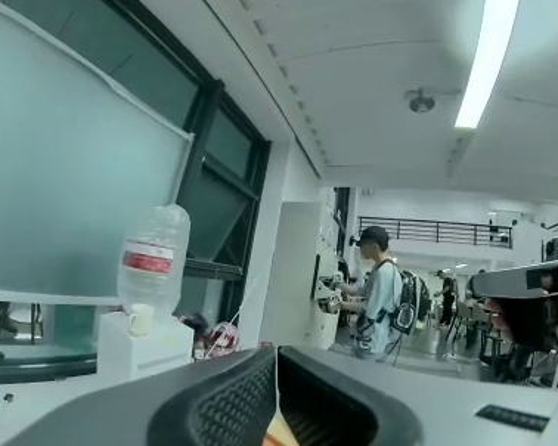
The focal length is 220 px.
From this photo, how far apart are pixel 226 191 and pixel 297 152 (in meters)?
1.011

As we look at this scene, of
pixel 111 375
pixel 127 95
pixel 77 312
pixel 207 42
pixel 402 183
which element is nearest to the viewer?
pixel 111 375

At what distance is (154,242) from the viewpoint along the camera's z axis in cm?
73.8

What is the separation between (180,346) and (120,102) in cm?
130.4

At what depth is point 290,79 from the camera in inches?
74.31

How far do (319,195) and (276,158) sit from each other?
1.295m

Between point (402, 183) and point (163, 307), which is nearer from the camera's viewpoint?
point (163, 307)

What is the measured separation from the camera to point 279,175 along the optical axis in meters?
2.265

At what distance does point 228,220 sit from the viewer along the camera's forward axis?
212.1 cm

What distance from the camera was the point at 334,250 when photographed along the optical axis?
239.0cm

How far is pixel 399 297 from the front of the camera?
1.430m

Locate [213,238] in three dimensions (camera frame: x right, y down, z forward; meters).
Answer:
(-0.613, 0.141, 2.028)

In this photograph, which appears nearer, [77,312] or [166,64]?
[77,312]

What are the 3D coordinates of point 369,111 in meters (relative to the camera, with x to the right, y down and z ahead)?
(0.917, -1.134, 2.092)

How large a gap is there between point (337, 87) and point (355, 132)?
27.24 inches

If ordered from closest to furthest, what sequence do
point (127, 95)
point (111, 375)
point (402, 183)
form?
point (111, 375) < point (127, 95) < point (402, 183)

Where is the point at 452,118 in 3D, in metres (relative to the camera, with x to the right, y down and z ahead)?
(1.718, -1.059, 1.842)

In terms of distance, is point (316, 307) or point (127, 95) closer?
point (127, 95)

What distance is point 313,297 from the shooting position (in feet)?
6.193

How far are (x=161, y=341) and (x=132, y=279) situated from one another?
25.2cm

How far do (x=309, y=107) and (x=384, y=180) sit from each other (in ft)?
4.981

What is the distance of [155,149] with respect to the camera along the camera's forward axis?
128.1 cm

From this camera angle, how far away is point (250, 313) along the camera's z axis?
195.7 centimetres
